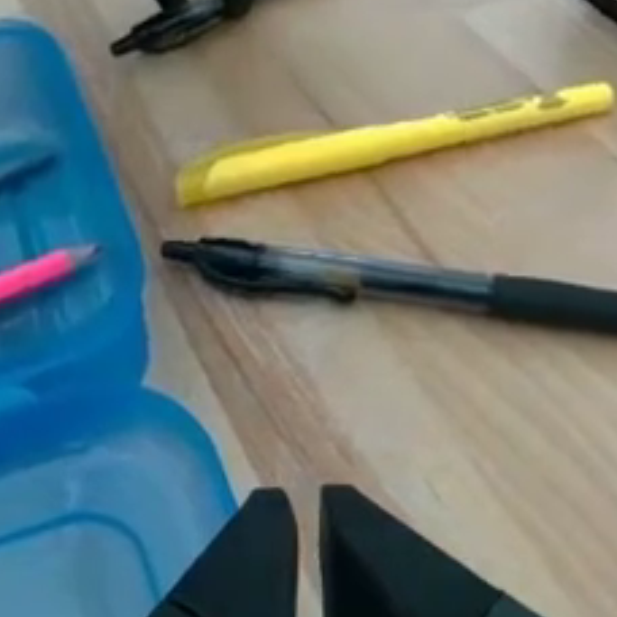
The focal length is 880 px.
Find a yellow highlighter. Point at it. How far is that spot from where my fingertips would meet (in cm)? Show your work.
Where the fingertips would meet: pixel (294, 514), depth ≈ 11.0 cm
Yellow highlighter: pixel (396, 136), depth ≈ 26.2 cm
Ahead = object depth − fingertip depth = 26.2 − 11.0 = 15.2 cm
Right of the fingertips ≈ 4.5 cm
Down from the fingertips ≈ -8.6 cm
Total distance = √(ahead² + right² + down²) = √(15.2² + 4.5² + (-8.6)²) = 18.0 cm
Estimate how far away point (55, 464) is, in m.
0.203
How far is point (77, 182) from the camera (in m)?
0.270
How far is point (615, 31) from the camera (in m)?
0.297
